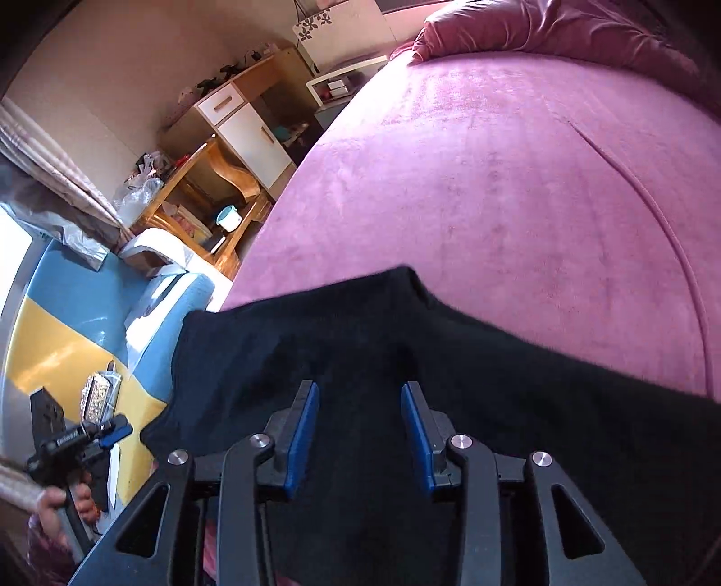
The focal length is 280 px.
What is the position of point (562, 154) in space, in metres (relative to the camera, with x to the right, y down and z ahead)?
(0.238, -0.186, 0.216)

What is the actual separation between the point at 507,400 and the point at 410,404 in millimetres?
89

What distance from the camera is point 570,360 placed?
14.0 cm

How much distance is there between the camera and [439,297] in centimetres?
21.2

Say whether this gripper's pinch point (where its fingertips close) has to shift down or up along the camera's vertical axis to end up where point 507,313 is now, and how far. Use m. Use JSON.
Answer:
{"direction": "up", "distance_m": 0.038}

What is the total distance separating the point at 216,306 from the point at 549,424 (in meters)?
0.827

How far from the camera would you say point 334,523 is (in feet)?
0.488

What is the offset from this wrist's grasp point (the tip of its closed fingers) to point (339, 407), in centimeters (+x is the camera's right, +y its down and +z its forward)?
(-1.3, 2.9, 6.1)

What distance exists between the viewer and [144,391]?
1.986 feet

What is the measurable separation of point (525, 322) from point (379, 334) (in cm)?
10.8

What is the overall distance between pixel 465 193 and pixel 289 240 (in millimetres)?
228

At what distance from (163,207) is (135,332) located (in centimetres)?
60.3

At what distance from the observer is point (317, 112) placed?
1.293m

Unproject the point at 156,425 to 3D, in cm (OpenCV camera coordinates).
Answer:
(-25.7, 14.1, 26.9)

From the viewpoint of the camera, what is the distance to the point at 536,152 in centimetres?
23.4

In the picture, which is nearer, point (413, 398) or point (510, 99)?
point (413, 398)

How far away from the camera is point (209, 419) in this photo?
0.237 metres

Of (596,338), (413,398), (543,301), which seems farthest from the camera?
(543,301)

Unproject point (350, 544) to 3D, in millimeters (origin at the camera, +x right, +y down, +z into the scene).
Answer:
(-4, 150, 137)

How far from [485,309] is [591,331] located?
8.5 centimetres

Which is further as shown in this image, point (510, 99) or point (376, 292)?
point (510, 99)

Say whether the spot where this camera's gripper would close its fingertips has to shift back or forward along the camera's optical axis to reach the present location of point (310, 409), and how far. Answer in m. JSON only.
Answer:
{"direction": "back", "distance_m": 0.029}

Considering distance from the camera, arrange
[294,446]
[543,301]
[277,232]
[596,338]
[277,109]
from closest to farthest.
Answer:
[294,446]
[596,338]
[543,301]
[277,232]
[277,109]

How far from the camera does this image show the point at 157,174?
1.065 metres

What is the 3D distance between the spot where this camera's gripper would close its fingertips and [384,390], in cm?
6.0

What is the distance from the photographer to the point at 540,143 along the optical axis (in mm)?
237
